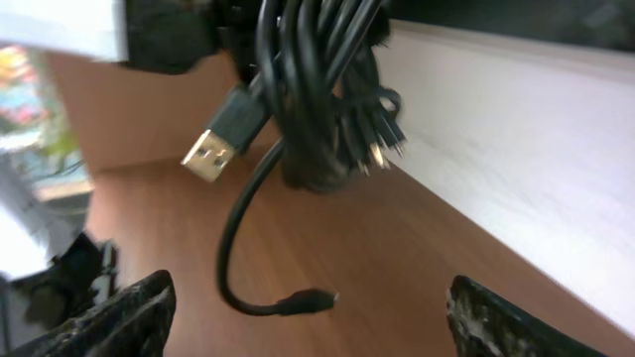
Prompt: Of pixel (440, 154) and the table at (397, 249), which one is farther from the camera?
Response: pixel (440, 154)

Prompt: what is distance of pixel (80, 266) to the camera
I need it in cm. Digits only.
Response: 40.9

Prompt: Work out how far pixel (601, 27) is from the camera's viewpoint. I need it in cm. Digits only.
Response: 51.7

